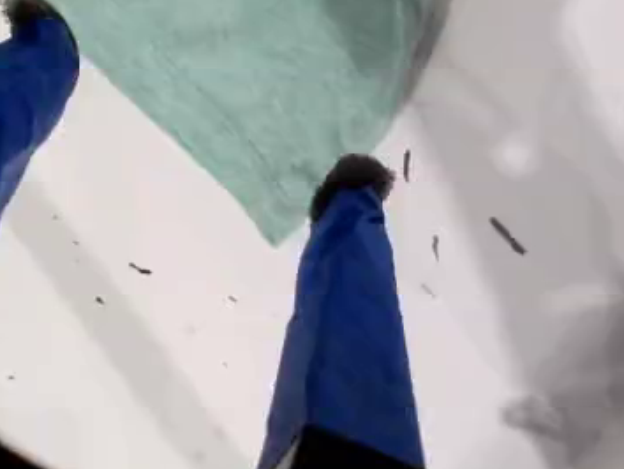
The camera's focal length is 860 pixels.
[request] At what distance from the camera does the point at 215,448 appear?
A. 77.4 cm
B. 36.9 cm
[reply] B
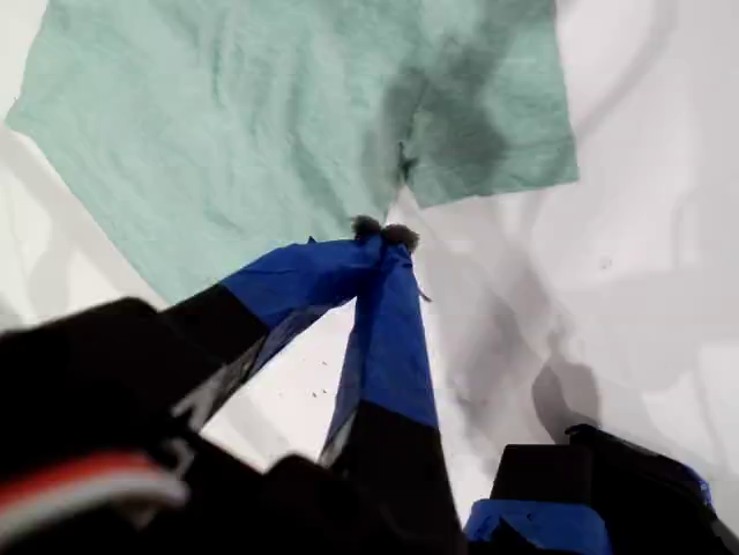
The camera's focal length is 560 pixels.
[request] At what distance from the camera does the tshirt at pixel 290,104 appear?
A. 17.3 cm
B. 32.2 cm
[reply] B
